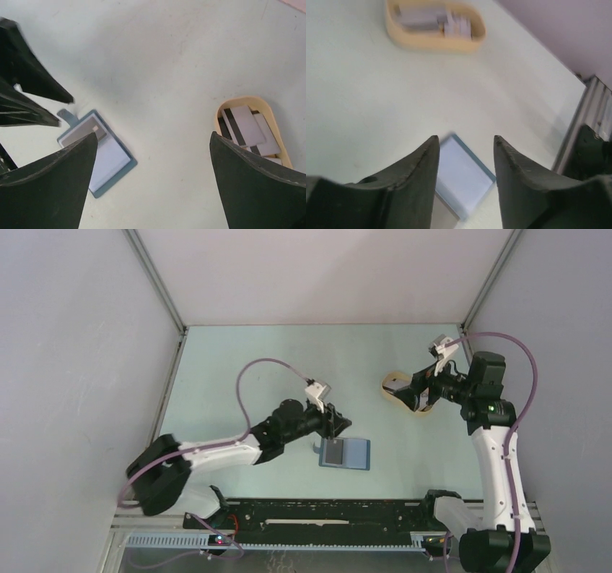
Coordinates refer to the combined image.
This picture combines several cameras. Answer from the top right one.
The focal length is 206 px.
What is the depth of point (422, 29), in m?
0.376
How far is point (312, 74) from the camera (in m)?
0.286
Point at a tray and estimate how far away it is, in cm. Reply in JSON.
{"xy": [422, 42], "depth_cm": 36.1}
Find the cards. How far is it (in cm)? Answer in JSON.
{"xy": [418, 18], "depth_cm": 37.9}
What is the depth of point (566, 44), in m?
0.597
